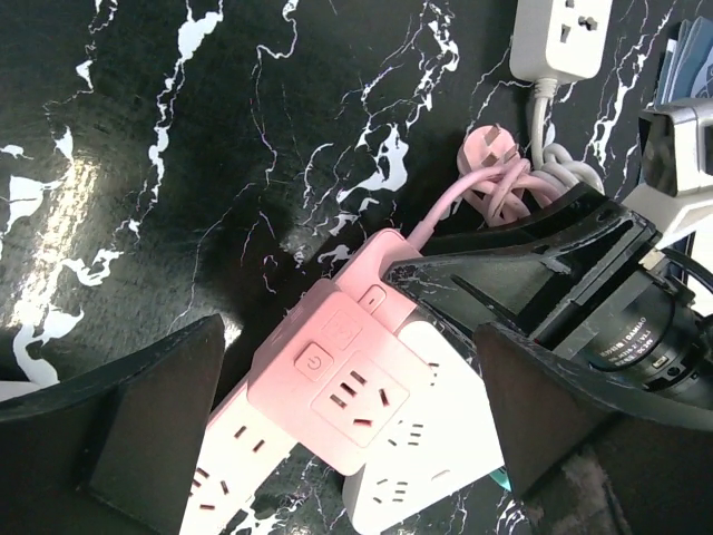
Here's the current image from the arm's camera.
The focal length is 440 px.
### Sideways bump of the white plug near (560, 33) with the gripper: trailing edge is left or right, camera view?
Left

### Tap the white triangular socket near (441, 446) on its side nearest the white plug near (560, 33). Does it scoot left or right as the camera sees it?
Left

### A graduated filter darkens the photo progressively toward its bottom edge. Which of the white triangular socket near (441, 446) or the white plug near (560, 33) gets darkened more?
The white triangular socket

